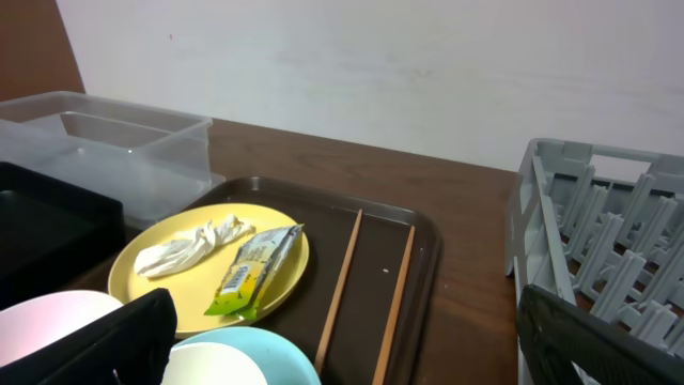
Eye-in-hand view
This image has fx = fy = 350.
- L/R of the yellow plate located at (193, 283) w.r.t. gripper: Left
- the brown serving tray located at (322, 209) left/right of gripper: Left
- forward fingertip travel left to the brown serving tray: 329 mm
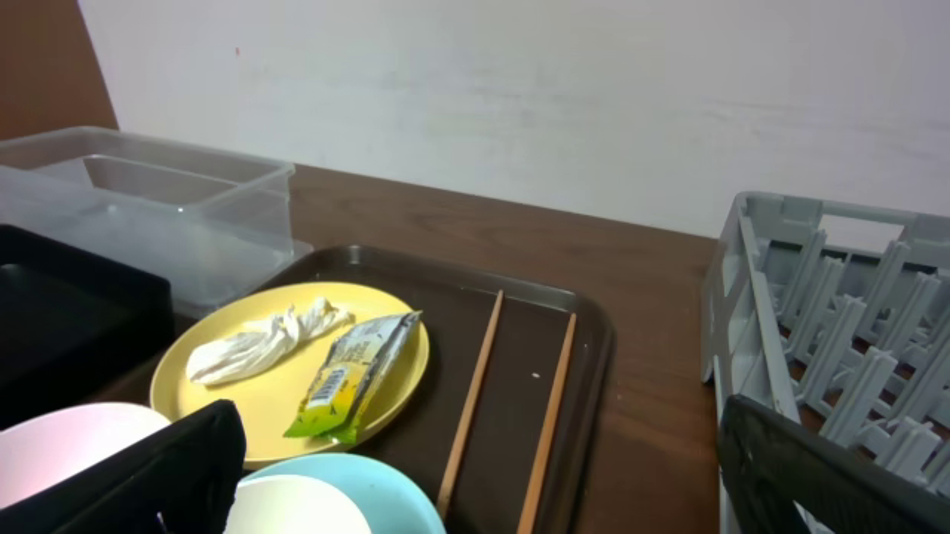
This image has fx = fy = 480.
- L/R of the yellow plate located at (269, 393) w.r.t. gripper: Left
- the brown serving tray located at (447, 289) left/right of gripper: Left
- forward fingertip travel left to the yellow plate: 190 mm
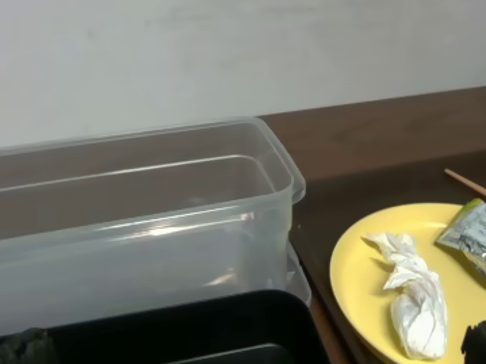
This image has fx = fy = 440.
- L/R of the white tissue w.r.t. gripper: Right
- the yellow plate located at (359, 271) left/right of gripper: Right
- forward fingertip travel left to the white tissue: 139 mm
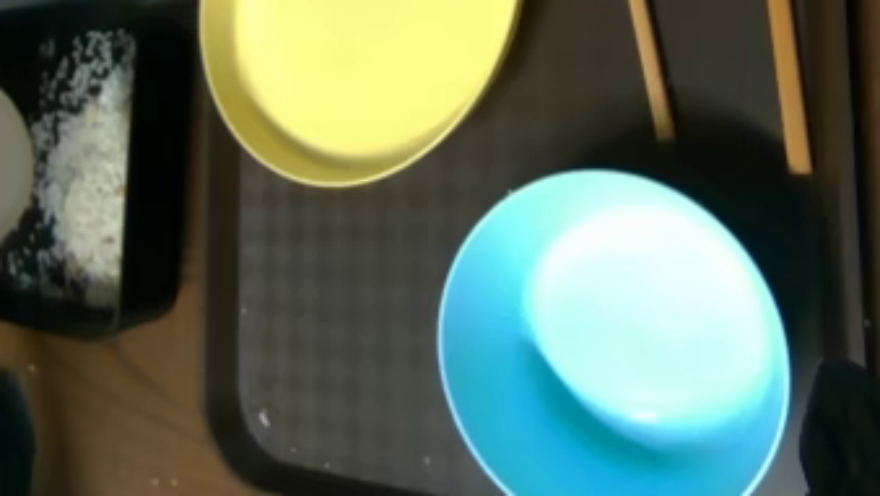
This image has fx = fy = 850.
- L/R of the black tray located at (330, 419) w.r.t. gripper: Left
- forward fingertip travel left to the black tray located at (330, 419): 228 mm
